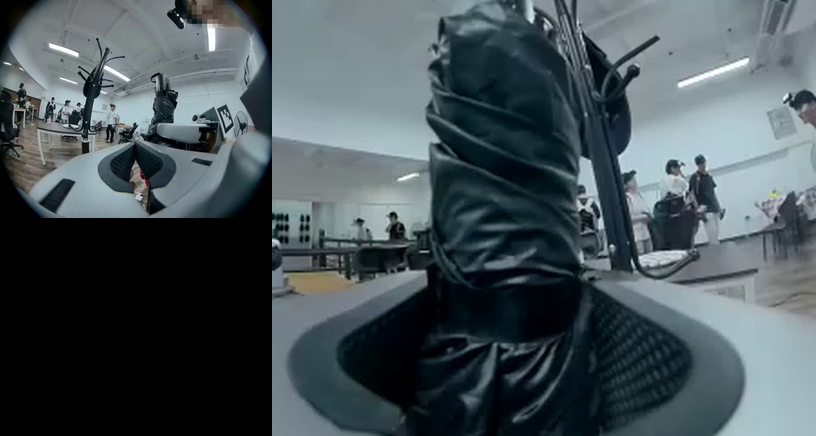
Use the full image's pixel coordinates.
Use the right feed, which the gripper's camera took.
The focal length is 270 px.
From the spot at (314,337), how far is the umbrella seen at (505,220)? Tell me briefly. Answer: 2.5in
From the spot at (713,273), how far is the spot at (485,66)? Tell me briefly. Answer: 61.1in
From the spot at (307,164), how far is the spot at (758,157)? Tell me briefly. Answer: 316.3in
From the spot at (510,211), how far is the spot at (320,162)? Tell me briefly. Answer: 229.1in
